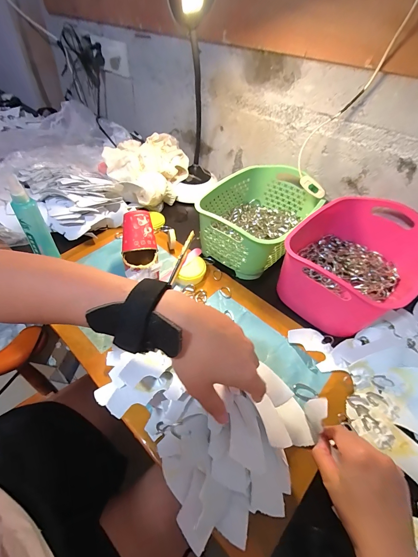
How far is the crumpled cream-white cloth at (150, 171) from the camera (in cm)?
72.6
